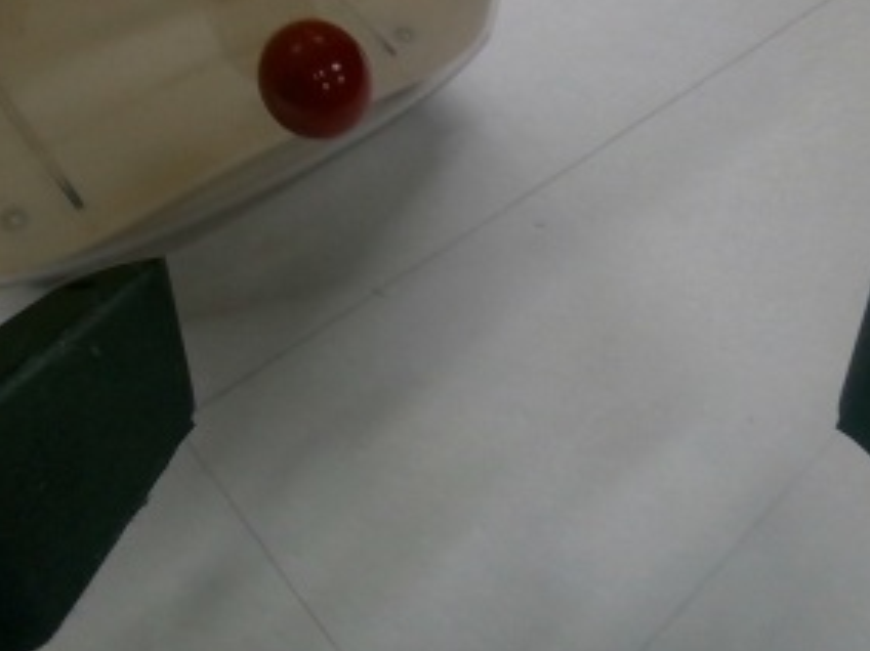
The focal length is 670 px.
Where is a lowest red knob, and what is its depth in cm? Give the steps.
Pixel: (315, 78)
Edges: (259, 79), (370, 79)
Size in the image = 370 - 259 = 111 px
True size: about 1.7 cm
Distance = focal length * true size / size in the image = 670 * 1.7 / 111 = 10.3 cm
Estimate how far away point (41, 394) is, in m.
0.063
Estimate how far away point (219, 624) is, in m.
0.119
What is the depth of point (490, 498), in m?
0.135
